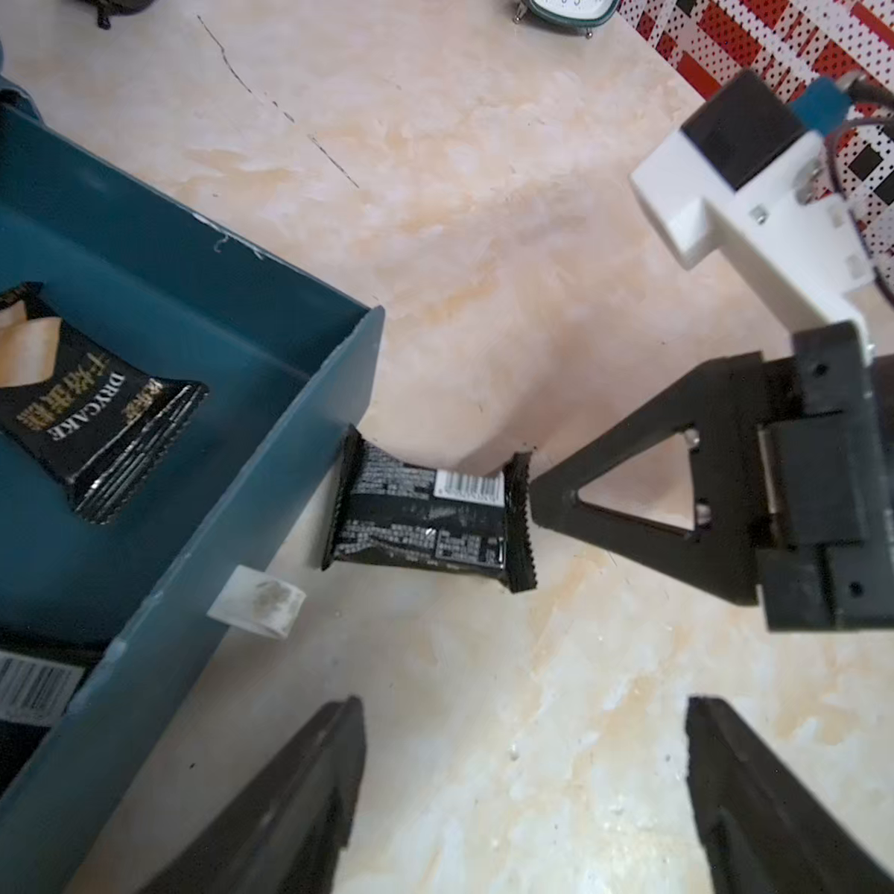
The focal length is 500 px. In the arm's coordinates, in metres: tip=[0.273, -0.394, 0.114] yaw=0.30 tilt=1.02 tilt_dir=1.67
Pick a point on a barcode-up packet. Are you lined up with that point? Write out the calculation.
Barcode-up packet: pixel (412, 516)
Where the gripper would land if it went straight down: (435, 736)
Gap right in the picture ≈ -0.017 m
Gap up in the picture ≈ 0.070 m
Picture right, in the arm's axes = (cos(yaw), sin(yaw)) = (cos(0.30), sin(0.30)) = (0.955, 0.296)
Picture up, in the arm's axes = (-sin(yaw), cos(yaw)) = (-0.296, 0.955)
Move = gap right × picture right + gap up × picture up = -0.017 × (0.955, 0.296) + 0.070 × (-0.296, 0.955) = (-0.037, 0.062) m
Goal = tip + move = (0.273, -0.394) + (-0.037, 0.062) = (0.236, -0.332) m
Distance to move = √((-0.037)² + 0.062²) = 0.072 m
Lined up (within 0.02 m)? 0.072 ≥ 0.02, so no
